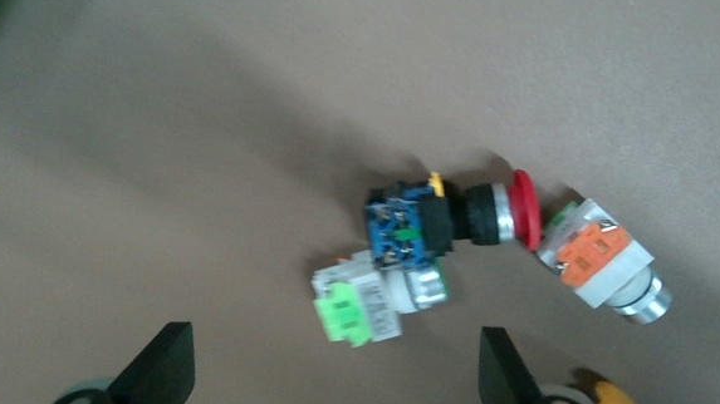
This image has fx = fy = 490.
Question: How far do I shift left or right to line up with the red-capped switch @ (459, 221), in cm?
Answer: Approximately 5.1 cm to the right.

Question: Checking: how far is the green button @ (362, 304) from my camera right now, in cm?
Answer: 23.3 cm, roughly.

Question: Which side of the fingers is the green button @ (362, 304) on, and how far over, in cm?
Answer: For the green button @ (362, 304): 0.7 cm to the right.

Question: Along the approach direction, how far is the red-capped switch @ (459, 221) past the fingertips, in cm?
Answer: Estimated 6.1 cm.

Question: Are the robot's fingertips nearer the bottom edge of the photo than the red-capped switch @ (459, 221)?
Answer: Yes.

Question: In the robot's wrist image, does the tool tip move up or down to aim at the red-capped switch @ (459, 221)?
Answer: The gripper should go up.

